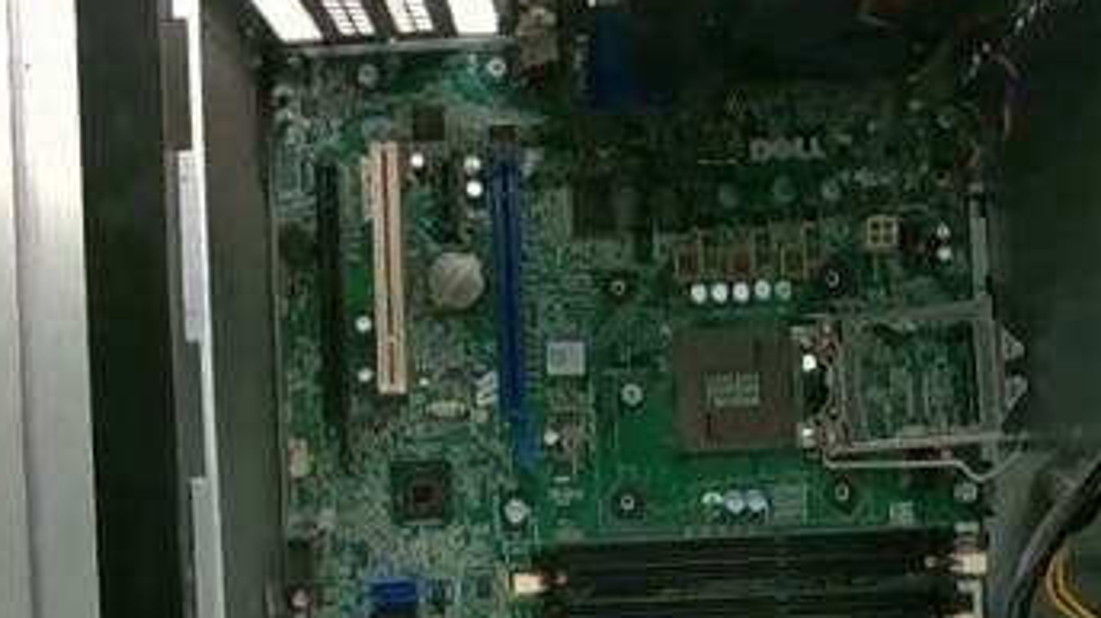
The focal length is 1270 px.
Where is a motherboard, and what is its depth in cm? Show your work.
Pixel: (635, 376)
Opposite edges: (290, 402), (1003, 379)
Apparent size = sqrt((1003 - 290)**2 + (402 - 379)**2) = 713 px
Actual size ~ 24.2 cm
Depth = focal length * actual size / apparent size = 1270 * 24.2 / 713 = 43.1 cm
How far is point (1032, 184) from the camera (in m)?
0.401
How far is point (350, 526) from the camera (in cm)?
44.1
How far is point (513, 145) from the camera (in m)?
0.442
